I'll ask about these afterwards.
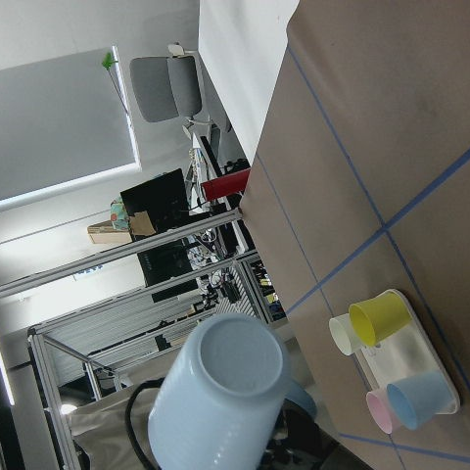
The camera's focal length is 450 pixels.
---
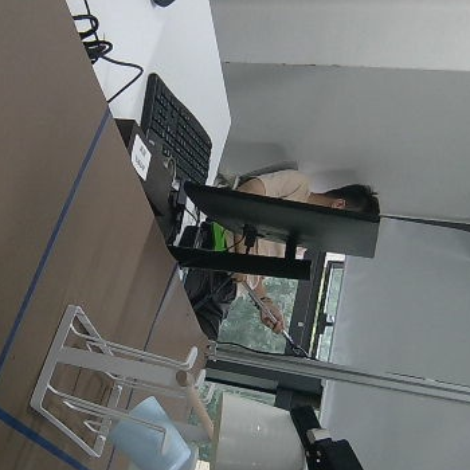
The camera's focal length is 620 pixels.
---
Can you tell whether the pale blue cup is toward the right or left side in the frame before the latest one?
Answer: Right.
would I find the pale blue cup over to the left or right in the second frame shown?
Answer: Left.
